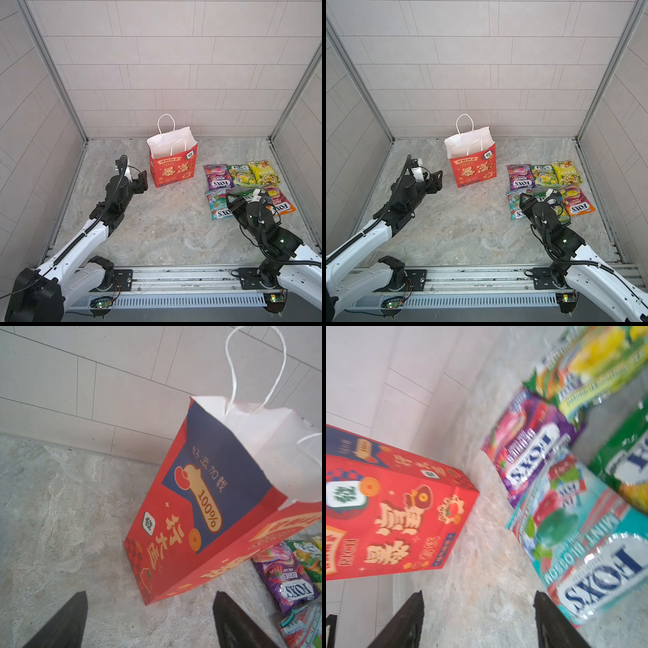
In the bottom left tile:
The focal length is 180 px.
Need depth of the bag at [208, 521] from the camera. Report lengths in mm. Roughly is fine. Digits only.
156
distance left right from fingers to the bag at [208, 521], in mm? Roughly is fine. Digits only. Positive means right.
48
